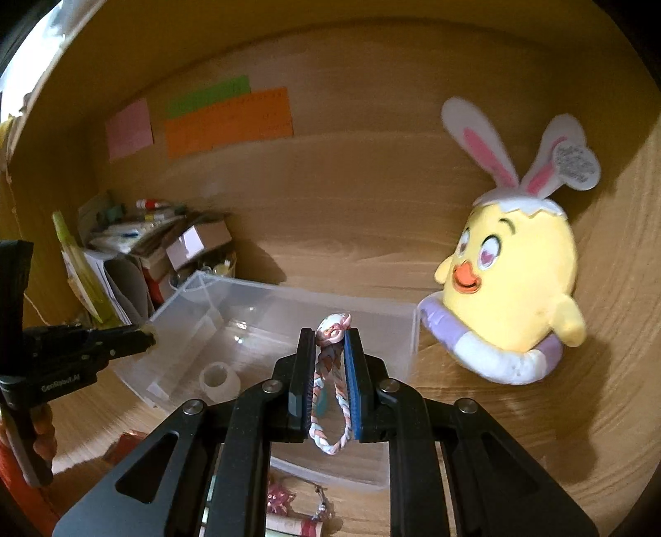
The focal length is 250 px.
Which of the spot at (462, 334) and the spot at (381, 156) is at the greater distance from the camera?

spot at (381, 156)

Between the spot at (215, 314) and the spot at (338, 69), which is at greater depth?

spot at (215, 314)

What's the z-distance of the spot at (509, 138) from the camera? Report lengths in cm. Number only.

19.8

